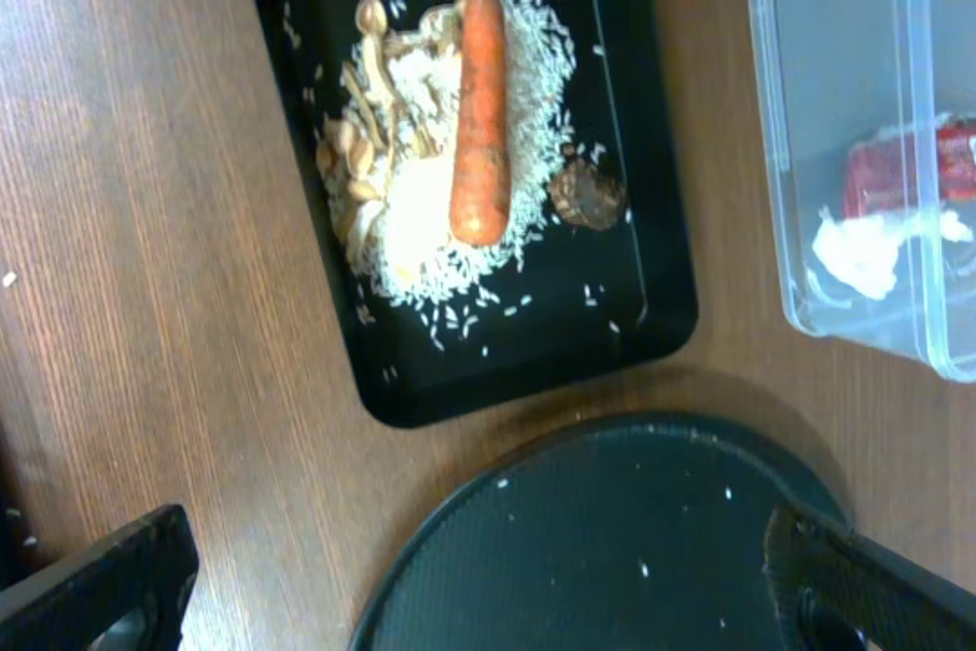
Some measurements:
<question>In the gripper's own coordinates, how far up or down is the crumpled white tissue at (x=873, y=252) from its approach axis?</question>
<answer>0.033 m down</answer>
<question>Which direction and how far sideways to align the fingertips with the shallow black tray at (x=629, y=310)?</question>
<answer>0.087 m right</answer>
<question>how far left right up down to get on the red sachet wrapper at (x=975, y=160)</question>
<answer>0.300 m right, then 0.008 m up</answer>
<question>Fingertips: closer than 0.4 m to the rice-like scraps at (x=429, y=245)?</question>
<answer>yep</answer>
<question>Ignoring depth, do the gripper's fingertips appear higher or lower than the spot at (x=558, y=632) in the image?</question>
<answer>higher</answer>
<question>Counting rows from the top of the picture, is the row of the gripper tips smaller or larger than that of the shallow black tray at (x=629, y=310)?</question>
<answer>larger</answer>
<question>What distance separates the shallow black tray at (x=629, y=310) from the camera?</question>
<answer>0.351 m</answer>
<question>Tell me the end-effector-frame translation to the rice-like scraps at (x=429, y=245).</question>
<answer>0.029 m left, then 0.026 m down, then 0.230 m forward</answer>
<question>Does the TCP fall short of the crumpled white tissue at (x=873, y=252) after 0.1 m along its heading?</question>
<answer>yep</answer>
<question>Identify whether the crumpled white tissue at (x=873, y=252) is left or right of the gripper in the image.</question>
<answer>right</answer>
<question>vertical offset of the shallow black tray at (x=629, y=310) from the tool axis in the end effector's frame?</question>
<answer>0.073 m down</answer>
